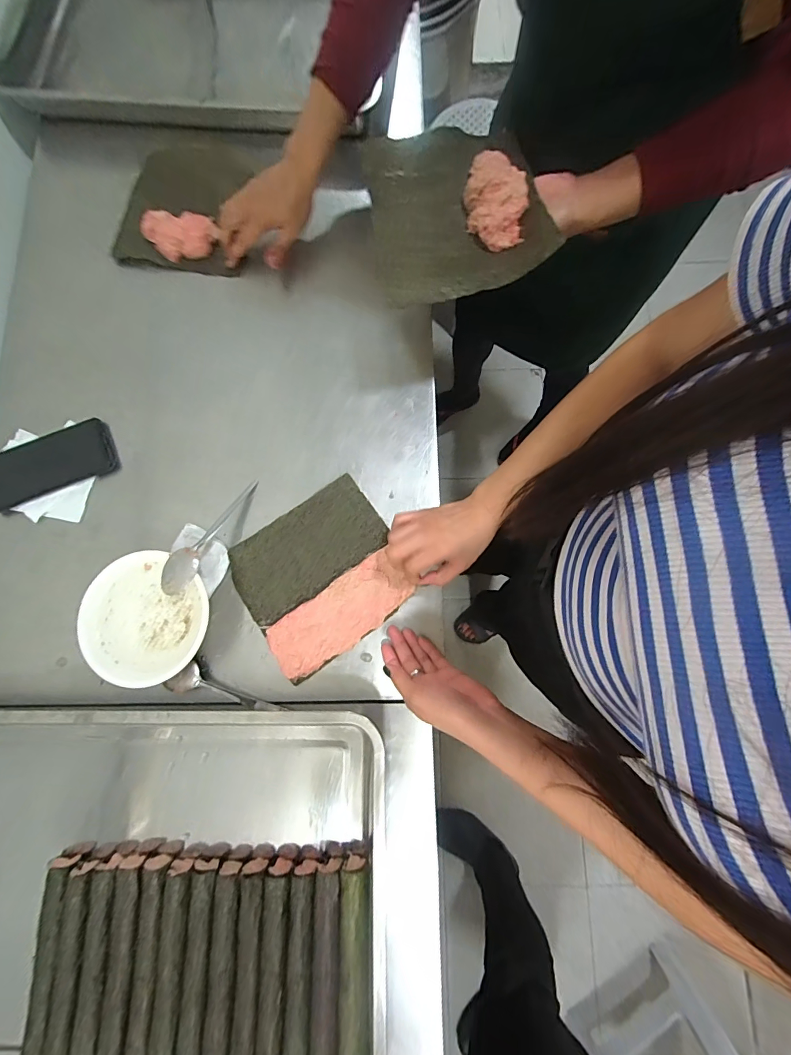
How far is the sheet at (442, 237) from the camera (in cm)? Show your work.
Opposite edges: (371, 235), (562, 235)
Real span across the view ≈ 20.2 cm
Span in pixels = 562 − 371 = 191 px
Focal length ≈ 400 px
Depth = focal length × real span ÷ span in pixels = 400 × 20.2 ÷ 191 = 42.3 cm
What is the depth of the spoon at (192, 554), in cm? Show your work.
Opposite edges: (254, 482), (165, 595)
Real span across the view ≈ 17.5 cm
Span in pixels = √((254 − 165)² + (595 − 482)²) = 144 px
Depth = focal length × real span ÷ span in pixels = 400 × 17.5 ÷ 144 = 48.6 cm
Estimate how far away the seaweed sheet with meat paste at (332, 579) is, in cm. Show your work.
Opposite edges: (252, 619), (388, 528)
Real span across the view ≈ 19.9 cm
Span in pixels = √((388 − 252)² + (619 − 528)²) = 164 px
Depth = focal length × real span ÷ span in pixels = 400 × 19.9 ÷ 164 = 48.5 cm
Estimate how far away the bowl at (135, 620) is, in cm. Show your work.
Opposite edges: (143, 550), (143, 689)
Real span across the view ≈ 16.3 cm
Span in pixels = 689 − 550 = 139 px
Depth = focal length × real span ÷ span in pixels = 400 × 16.3 ÷ 139 = 46.9 cm
